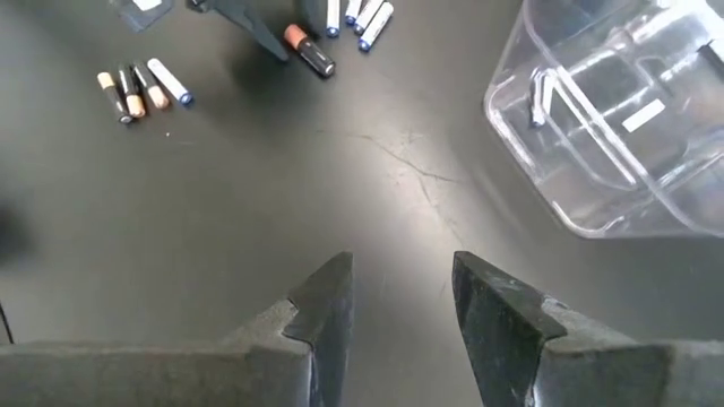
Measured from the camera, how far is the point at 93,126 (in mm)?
292

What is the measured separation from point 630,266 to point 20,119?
49.1 centimetres

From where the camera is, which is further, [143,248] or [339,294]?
[143,248]

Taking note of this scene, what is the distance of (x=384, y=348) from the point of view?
258 millimetres

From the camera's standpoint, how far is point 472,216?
0.917ft

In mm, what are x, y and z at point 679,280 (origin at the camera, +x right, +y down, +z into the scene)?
(236, 56, 270)

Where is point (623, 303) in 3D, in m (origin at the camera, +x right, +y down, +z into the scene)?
(0.191, 0.072, 0.266)

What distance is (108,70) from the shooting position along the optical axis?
0.302 meters

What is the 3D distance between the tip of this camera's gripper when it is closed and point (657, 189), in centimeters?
15.0

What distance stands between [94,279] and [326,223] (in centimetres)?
17.5

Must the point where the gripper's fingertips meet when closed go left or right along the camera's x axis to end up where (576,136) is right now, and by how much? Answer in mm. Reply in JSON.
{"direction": "right", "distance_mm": 110}

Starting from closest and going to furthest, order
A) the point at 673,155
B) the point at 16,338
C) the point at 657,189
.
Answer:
the point at 657,189, the point at 16,338, the point at 673,155

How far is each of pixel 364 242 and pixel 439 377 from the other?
108 mm

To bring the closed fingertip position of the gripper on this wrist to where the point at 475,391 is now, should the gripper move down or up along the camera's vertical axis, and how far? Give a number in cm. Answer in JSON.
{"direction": "down", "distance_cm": 11.1}

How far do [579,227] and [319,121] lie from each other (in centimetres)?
21.8

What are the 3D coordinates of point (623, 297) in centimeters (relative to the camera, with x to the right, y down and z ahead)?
(19.2, 6.8, 26.7)

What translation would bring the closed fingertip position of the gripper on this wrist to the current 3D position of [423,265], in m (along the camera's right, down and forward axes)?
(0.034, 0.026, 0.162)

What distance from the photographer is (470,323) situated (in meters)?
0.090

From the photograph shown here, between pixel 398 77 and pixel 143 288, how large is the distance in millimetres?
257

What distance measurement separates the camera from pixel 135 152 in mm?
288

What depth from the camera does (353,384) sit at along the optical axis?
0.830 feet

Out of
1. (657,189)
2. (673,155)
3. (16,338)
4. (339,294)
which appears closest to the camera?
(339,294)

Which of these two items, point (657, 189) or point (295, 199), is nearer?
point (657, 189)

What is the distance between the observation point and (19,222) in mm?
274

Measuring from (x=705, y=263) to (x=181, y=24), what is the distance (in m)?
0.463

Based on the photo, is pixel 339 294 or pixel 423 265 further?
pixel 423 265

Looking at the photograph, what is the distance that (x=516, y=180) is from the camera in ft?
0.938
